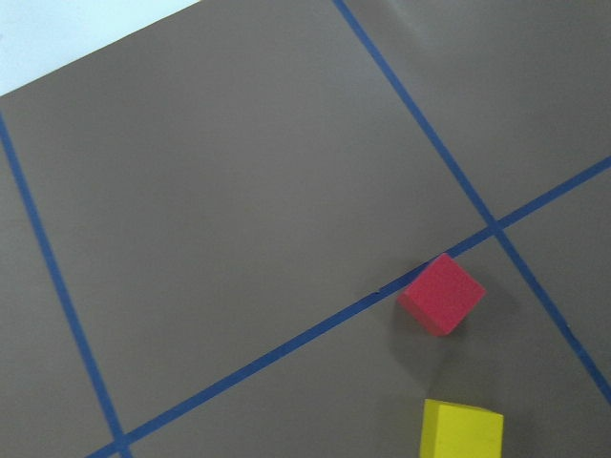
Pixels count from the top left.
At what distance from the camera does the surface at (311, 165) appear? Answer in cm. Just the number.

46.2

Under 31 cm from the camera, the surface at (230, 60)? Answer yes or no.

no

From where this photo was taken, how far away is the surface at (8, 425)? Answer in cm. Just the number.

40.6

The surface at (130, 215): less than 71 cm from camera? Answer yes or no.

yes

